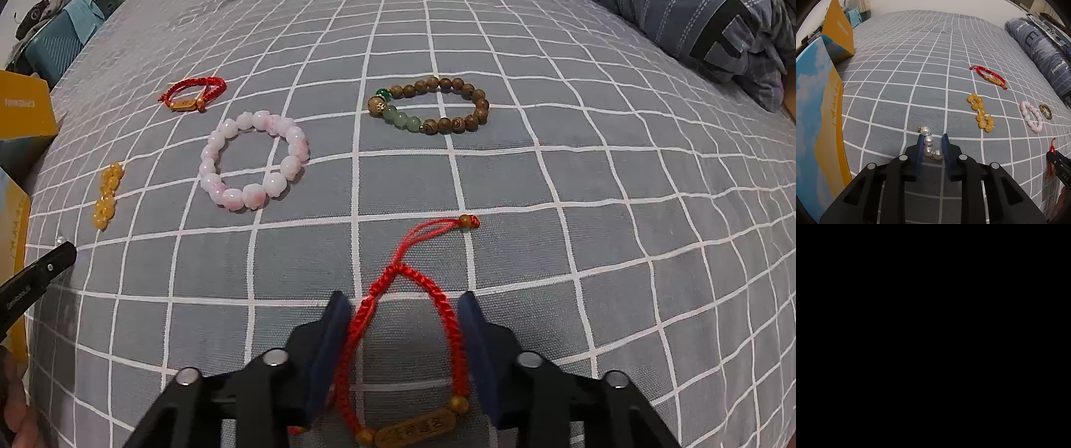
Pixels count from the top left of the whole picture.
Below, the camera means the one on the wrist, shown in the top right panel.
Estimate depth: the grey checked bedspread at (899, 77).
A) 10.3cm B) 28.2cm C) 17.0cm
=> C) 17.0cm
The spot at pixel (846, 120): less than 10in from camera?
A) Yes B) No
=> A) Yes
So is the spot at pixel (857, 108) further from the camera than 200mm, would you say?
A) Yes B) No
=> B) No
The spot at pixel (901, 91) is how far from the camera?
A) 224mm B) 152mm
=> B) 152mm
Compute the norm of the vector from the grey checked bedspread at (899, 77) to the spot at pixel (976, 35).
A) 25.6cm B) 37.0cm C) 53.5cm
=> C) 53.5cm
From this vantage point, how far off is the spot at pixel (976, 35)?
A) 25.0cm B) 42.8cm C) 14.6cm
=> B) 42.8cm
